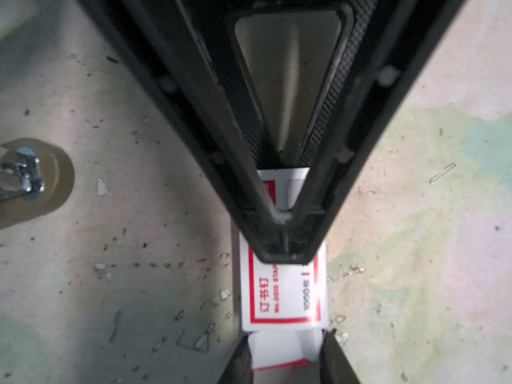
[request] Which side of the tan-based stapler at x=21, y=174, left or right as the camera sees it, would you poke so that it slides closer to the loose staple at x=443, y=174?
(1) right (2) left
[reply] 2
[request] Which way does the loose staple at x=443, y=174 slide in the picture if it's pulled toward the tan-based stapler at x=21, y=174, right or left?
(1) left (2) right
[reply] 1
